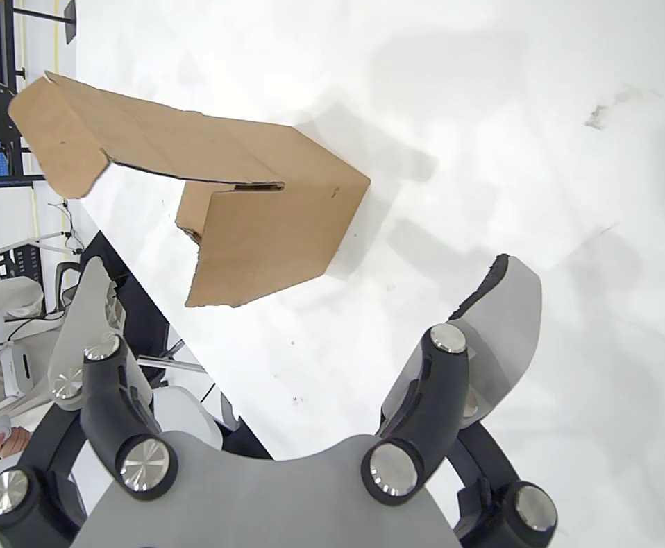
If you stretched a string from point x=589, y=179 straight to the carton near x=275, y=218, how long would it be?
14.1 centimeters.
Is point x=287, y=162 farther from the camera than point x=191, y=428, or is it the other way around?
Point x=191, y=428.
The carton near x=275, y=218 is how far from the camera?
16.0 centimeters.
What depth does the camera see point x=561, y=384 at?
17.7 centimeters.
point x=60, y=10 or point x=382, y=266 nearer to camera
Point x=382, y=266.
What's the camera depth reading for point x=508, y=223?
17.2 centimeters.
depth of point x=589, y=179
14.8 centimeters.
